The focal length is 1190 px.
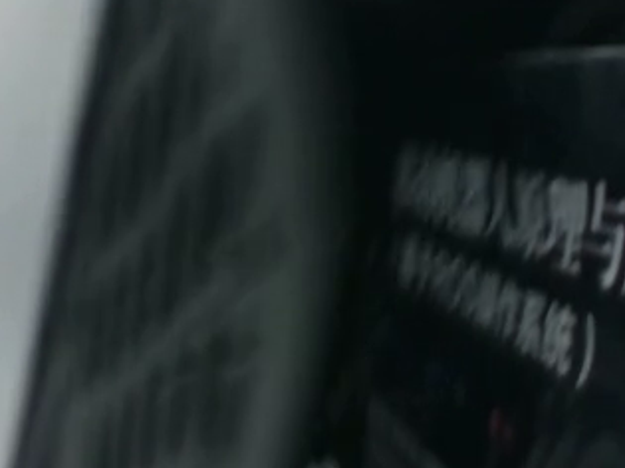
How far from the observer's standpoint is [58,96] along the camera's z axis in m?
0.273

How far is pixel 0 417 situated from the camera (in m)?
0.381

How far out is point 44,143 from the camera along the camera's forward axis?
0.285m

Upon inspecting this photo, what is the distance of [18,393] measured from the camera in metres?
0.372
